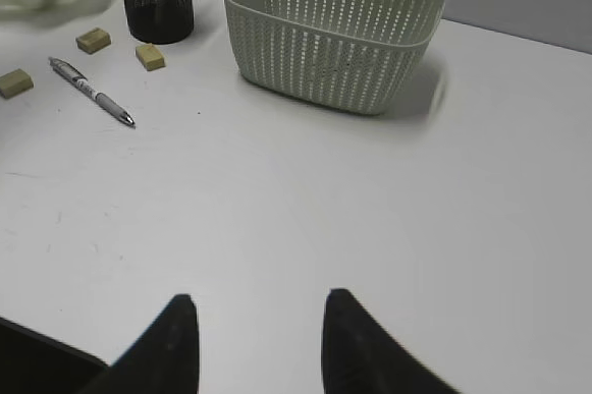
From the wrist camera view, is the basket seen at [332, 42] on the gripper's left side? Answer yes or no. No.
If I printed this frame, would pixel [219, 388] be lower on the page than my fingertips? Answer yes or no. Yes.
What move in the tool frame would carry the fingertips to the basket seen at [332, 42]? 2.8 inches right; 1.5 inches up; 14.9 inches forward.
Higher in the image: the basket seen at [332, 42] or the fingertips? The basket seen at [332, 42].
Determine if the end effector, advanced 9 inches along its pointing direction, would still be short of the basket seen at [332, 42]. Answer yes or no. Yes.
